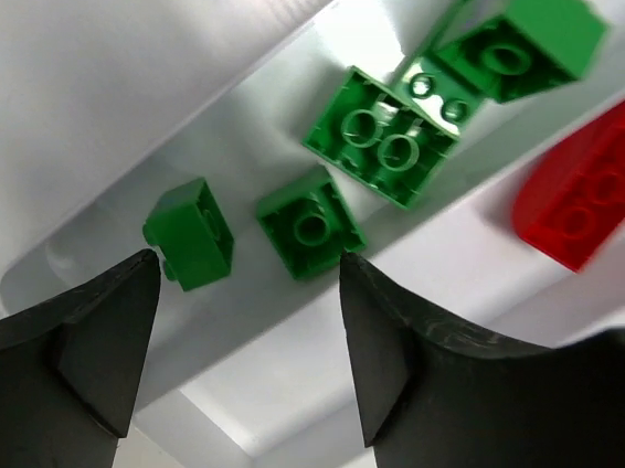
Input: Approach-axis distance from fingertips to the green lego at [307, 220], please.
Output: 22 mm ahead.
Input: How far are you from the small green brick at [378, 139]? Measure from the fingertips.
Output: Estimated at 63 mm.
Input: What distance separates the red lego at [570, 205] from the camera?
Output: Depth: 163 mm.
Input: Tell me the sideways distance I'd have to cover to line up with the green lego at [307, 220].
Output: Around 22 mm to the right.
